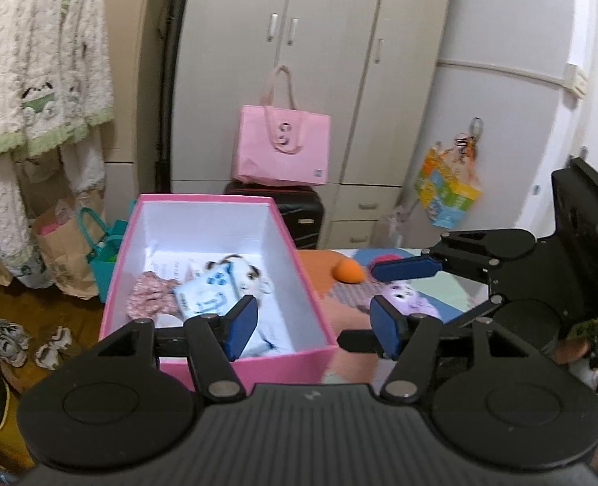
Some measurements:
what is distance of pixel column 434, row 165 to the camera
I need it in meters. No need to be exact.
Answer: ~1.05 meters.
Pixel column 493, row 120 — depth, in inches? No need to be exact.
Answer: ~33 inches.
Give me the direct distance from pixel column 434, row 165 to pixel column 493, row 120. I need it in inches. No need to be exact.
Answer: ~12 inches.
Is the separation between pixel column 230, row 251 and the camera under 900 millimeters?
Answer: Yes.
